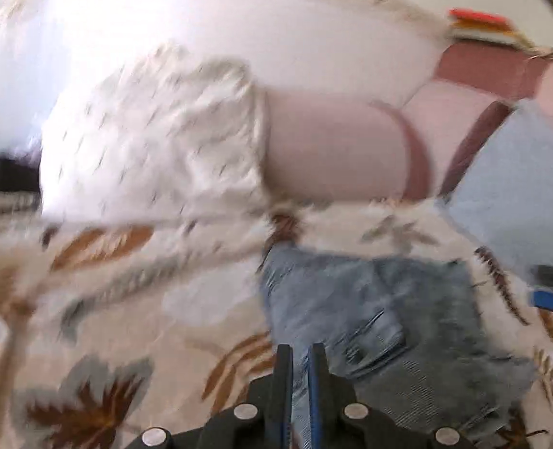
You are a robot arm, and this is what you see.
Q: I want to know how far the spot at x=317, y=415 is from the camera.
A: 0.070 m or so.
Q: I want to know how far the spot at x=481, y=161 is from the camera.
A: 0.568 m or so.
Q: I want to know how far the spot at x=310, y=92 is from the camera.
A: 0.641 m or so.
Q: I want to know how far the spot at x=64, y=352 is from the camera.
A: 0.211 m or so.
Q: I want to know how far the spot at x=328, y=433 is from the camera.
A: 0.063 m or so.
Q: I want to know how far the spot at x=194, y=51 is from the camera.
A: 0.662 m or so.
